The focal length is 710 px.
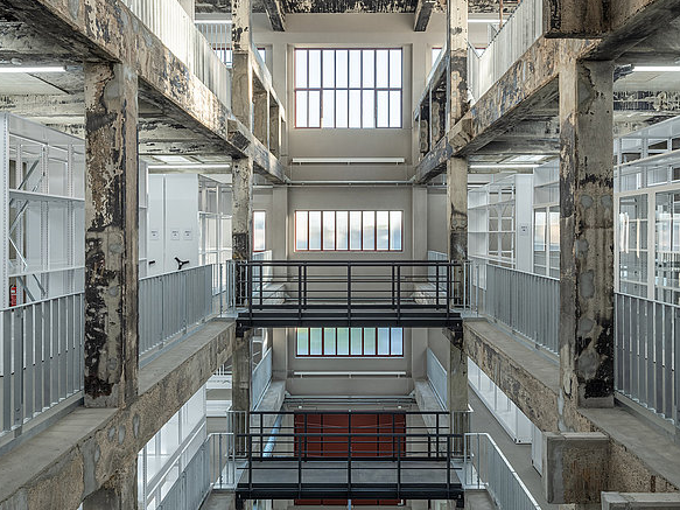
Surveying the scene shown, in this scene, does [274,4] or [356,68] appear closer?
[274,4]

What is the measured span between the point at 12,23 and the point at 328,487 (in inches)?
333

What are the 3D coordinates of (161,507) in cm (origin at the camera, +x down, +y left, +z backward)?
(331, 235, -955)

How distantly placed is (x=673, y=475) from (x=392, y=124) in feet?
64.9

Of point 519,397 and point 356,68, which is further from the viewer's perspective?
point 356,68

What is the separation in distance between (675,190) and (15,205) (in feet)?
29.9

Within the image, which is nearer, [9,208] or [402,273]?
[9,208]

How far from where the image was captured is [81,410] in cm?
585

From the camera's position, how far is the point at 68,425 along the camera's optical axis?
17.8 ft

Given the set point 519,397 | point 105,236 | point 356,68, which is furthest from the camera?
point 356,68

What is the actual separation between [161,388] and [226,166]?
12289 millimetres

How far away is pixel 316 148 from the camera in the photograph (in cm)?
2314

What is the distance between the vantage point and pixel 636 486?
4.75 m

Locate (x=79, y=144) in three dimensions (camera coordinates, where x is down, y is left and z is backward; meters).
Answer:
(-1.69, 3.96, -10.73)

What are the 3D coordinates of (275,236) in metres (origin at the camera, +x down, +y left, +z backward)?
(-0.62, 2.07, -22.95)

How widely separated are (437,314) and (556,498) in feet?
23.8

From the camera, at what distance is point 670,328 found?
5.29 m

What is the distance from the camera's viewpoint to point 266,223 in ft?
77.4

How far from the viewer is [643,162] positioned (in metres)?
11.1

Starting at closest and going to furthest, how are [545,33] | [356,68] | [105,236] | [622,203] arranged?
[545,33], [105,236], [622,203], [356,68]

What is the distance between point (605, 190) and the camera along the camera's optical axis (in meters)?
5.91

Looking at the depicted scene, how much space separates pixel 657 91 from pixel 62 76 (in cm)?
839

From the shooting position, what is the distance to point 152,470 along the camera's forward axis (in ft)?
44.4
